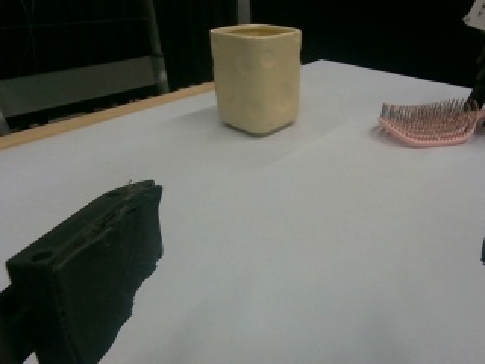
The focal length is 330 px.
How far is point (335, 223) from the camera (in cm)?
26.0
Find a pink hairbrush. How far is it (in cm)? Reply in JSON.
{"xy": [434, 125], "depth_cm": 39.4}
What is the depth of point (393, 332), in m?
0.181
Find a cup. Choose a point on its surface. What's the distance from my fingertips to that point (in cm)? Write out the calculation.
Where the fingertips would meet: at (319, 204), depth ≈ 11.4 cm
Cup: at (253, 49), depth ≈ 33.0 cm
Ahead = object depth − fingertip depth = 33.0 − 11.4 = 21.6 cm
Right of the fingertips ≈ -4.7 cm
Down from the fingertips ≈ -14.1 cm
Total distance = √(ahead² + right² + down²) = √(21.6² + (-4.7)² + (-14.1)²) = 26.2 cm
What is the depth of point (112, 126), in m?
0.407
